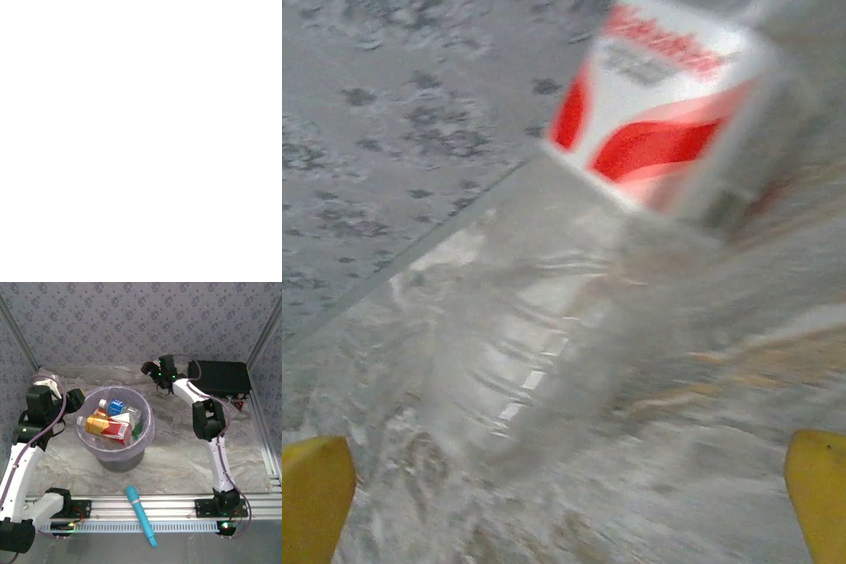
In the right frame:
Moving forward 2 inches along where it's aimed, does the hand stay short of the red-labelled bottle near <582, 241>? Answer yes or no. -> yes
